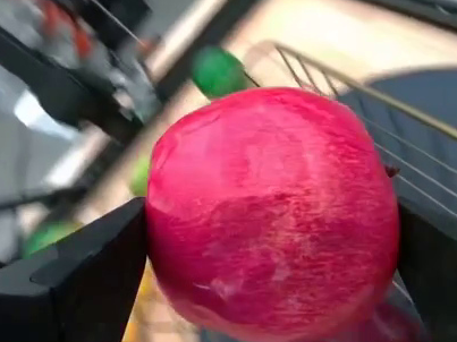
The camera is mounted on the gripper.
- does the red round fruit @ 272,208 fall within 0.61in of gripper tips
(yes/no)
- no
